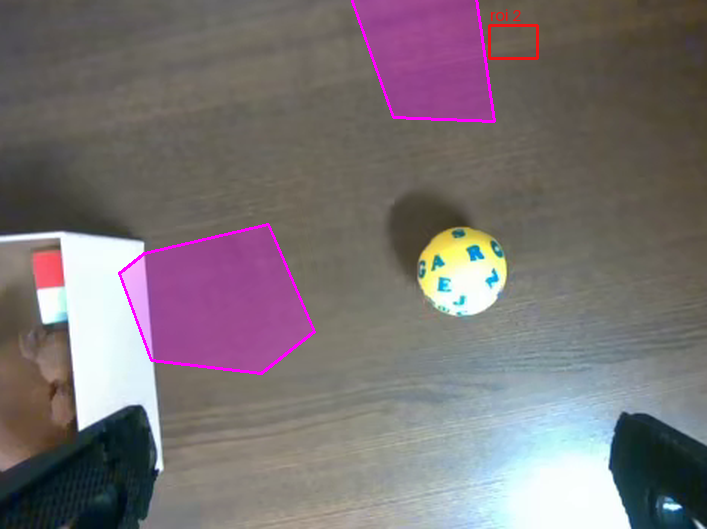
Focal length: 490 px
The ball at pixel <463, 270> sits 26 centimetres from the gripper's fingertips.
